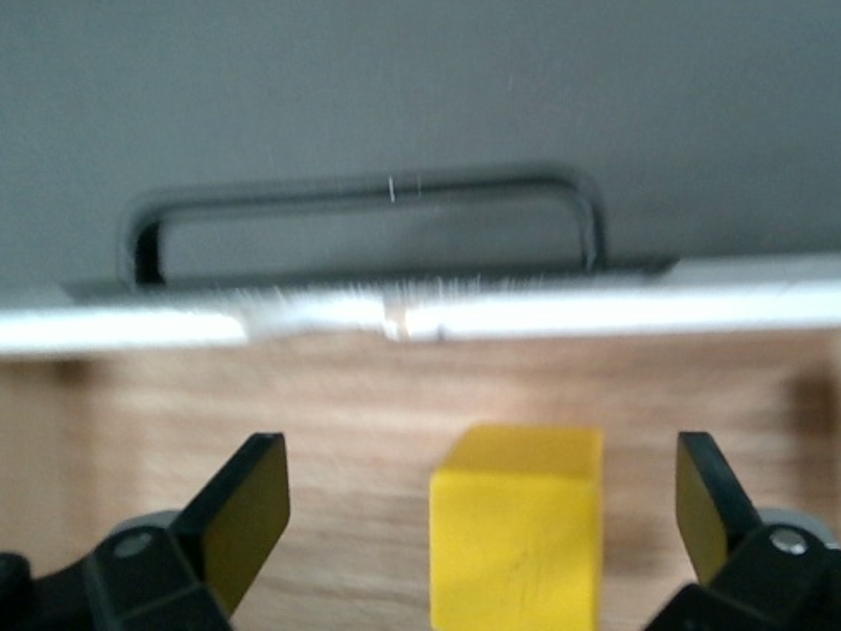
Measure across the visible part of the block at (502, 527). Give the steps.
True size ~ 4.4 cm
Edges: (429, 527), (603, 527)
Apparent size = 603 - 429 = 174 px
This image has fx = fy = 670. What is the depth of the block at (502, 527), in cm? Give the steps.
Depth = focal length * true size / apparent size = 670 * 4.4 / 174 = 16.9 cm
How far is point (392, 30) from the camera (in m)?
0.352
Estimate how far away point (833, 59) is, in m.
0.321
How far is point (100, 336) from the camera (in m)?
0.185
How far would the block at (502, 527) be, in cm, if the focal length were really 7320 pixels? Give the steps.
Depth = focal length * true size / apparent size = 7320 * 4.4 / 174 = 185.1 cm
